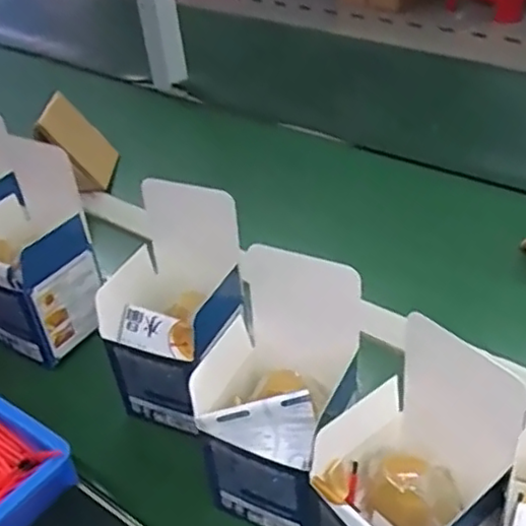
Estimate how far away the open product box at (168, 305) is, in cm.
54.4
